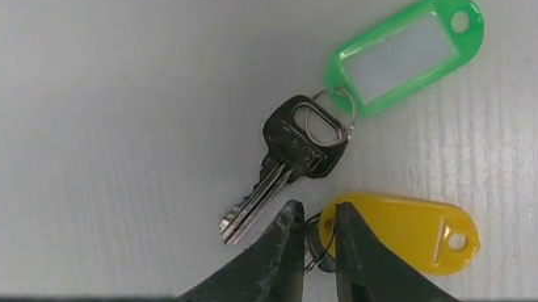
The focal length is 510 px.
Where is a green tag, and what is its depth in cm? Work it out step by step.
Position in the image: (425, 41)
Endpoints: (330, 95), (480, 11)
Apparent size = √((480 − 330)² + (95 − 11)²) = 172 px
True size ≈ 4.9 cm
Depth = focal length × true size ÷ apparent size = 510 × 4.9 ÷ 172 = 14.5 cm
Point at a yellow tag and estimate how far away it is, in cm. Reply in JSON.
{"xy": [434, 235], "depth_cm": 15.6}
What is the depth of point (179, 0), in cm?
15.2
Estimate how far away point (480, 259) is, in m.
0.159
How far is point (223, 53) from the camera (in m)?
0.154
